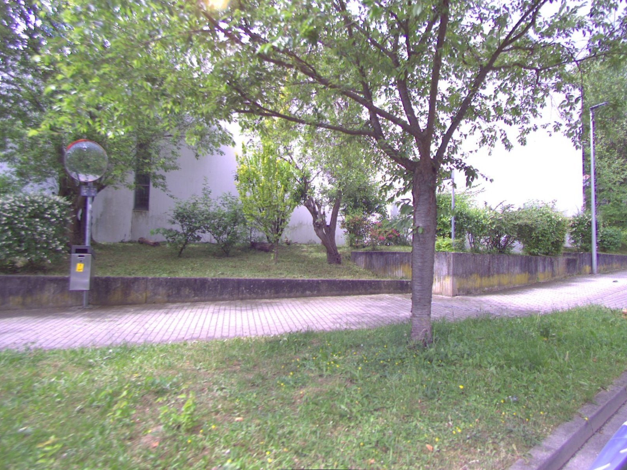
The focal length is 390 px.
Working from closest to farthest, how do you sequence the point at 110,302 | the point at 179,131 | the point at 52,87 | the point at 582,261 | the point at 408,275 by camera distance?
the point at 52,87, the point at 179,131, the point at 110,302, the point at 408,275, the point at 582,261

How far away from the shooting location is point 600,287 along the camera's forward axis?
1007 centimetres

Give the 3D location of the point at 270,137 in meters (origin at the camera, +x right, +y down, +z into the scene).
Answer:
(-0.61, -1.35, 5.58)

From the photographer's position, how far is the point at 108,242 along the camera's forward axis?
44.7 feet

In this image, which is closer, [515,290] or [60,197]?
[60,197]

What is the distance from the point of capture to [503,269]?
10.4 m

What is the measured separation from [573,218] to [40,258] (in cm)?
1695

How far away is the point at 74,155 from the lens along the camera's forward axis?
25.5 feet

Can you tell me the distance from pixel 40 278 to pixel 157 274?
2.18m

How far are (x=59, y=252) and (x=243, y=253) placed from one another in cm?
481

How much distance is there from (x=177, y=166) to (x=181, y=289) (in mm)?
8042

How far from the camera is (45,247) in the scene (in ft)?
27.6

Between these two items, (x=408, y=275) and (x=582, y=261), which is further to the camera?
(x=582, y=261)

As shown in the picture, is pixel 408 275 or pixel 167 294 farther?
pixel 408 275

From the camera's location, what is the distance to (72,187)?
10391mm

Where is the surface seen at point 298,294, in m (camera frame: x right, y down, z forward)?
(-0.34, 1.32, 8.96)

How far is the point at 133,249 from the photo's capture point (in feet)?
40.3

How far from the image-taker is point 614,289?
31.6ft

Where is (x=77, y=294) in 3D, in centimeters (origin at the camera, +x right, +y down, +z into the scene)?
(-483, 118, 812)

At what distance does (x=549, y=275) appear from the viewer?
12.3 meters

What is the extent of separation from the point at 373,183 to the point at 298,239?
594 cm

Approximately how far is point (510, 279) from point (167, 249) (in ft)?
33.0

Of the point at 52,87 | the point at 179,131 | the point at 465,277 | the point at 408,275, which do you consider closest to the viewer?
the point at 52,87
